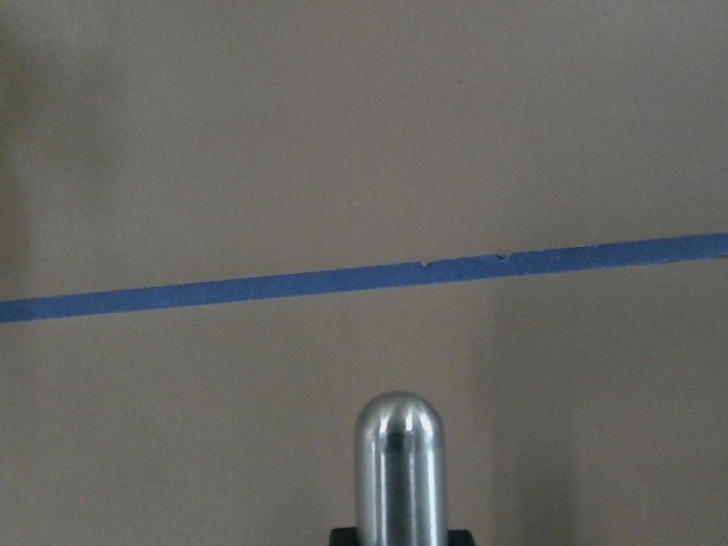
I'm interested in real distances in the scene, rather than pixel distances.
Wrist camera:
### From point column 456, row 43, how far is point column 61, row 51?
Close to 17.7 centimeters.

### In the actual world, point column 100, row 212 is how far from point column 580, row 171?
20.3 centimeters

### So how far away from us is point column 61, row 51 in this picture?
I'd estimate 23.9 centimeters.

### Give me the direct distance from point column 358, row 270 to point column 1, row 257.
Best guess: 16.1 centimeters.

